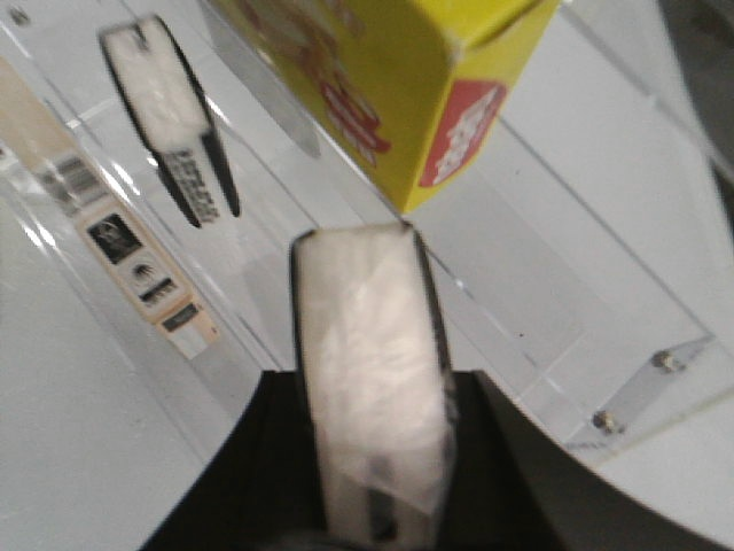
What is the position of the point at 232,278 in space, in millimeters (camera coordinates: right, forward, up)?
(-80, 342, -10)

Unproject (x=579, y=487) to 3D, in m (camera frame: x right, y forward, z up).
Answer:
(0.031, 0.081, -0.032)

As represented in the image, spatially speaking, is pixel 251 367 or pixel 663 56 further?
pixel 663 56

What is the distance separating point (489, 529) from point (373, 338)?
0.032 m

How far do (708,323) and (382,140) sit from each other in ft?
1.000

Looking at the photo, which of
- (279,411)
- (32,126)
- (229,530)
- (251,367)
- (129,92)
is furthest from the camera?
(251,367)

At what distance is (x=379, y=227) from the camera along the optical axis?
10.0 centimetres

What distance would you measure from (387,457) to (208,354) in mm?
260

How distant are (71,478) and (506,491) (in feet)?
0.945

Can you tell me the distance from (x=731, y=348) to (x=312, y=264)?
0.371 meters

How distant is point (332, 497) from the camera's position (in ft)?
0.282

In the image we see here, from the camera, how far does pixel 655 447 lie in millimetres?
341

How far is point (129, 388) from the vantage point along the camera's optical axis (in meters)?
0.318

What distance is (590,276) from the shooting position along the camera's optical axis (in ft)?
1.229

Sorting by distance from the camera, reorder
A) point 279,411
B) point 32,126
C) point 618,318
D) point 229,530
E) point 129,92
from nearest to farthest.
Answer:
point 229,530, point 279,411, point 129,92, point 32,126, point 618,318

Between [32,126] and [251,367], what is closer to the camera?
[32,126]

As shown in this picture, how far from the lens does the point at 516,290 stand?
0.365 meters

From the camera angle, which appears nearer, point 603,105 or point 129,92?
point 129,92

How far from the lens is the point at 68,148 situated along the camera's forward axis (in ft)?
0.857

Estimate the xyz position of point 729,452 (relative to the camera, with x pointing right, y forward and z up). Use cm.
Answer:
(22.2, 34.4, -11.5)

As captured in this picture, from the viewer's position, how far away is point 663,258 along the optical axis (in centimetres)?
38.5

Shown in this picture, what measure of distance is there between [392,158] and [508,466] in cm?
11.3

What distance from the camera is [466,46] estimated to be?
0.122 m
